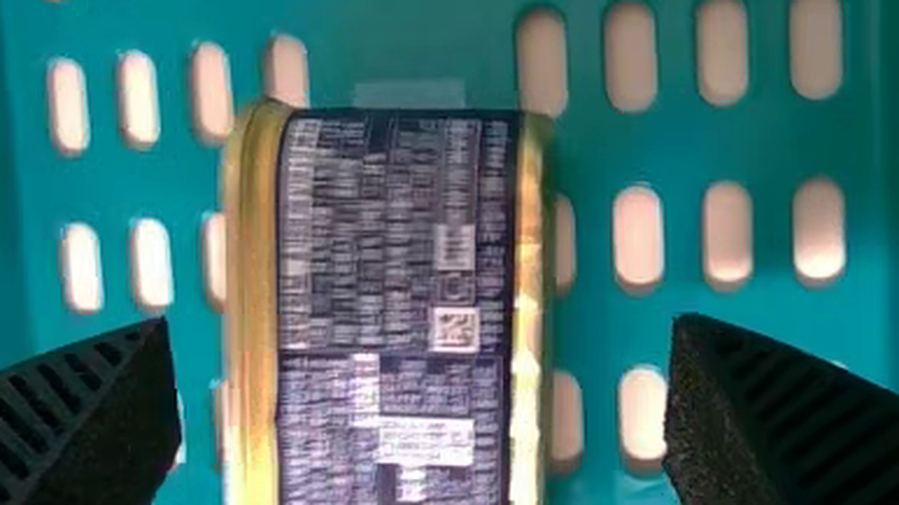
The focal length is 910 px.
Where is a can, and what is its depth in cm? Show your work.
Position in the image: (385, 340)
Edge pixels: (224, 380), (546, 380)
Size in the image = 546 - 224 = 322 px
True size: about 5.1 cm
Distance from the camera = focal length * true size / size in the image = 910 * 5.1 / 322 = 14.4 cm
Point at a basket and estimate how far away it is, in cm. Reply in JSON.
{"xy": [865, 54], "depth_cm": 17.9}
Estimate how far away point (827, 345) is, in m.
0.187
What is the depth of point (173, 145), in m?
0.205
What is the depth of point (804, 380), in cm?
11.3
